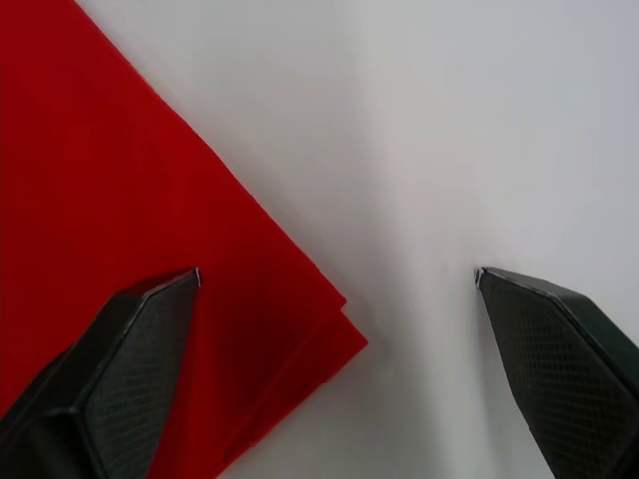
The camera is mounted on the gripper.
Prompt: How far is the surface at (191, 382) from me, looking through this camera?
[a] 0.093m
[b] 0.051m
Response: a

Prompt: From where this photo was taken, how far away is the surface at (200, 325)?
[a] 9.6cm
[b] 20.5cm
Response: a

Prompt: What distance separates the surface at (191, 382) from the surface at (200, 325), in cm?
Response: 1.4cm

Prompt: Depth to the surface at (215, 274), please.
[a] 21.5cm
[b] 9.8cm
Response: b

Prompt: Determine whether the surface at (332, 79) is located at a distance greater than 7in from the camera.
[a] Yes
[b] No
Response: b

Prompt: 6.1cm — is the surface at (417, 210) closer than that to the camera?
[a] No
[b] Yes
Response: a

